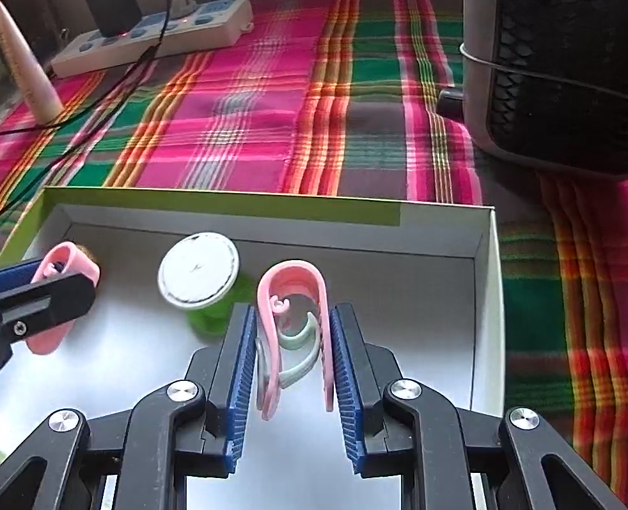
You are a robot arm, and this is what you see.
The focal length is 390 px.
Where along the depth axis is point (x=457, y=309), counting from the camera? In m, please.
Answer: The camera is 0.16 meters from point (x=457, y=309).
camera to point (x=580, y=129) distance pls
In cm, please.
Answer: 15 centimeters or so.
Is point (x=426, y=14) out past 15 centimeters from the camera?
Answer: yes
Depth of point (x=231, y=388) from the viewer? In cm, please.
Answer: Its depth is about 8 centimeters.
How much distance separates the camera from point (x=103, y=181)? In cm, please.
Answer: Somewhere near 24 centimeters.
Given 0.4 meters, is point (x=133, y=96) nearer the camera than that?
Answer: yes
